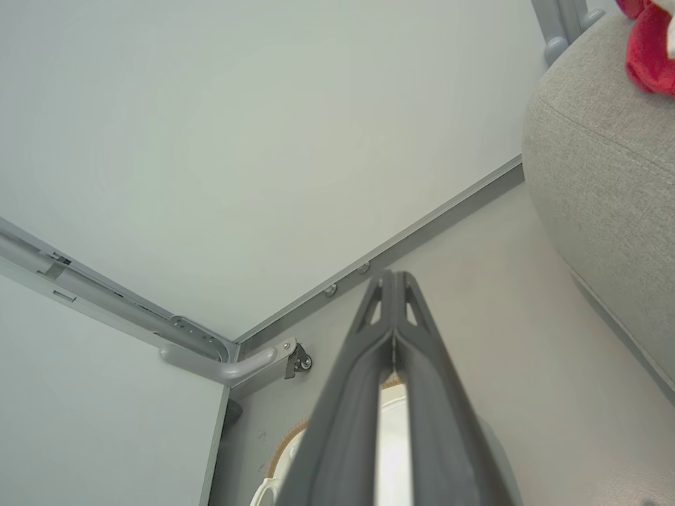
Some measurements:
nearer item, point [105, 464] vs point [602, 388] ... Point [602, 388].
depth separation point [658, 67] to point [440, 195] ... 52 cm.
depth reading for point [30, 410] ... 56 cm.
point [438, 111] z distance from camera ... 59 cm.
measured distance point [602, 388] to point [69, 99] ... 88 cm.
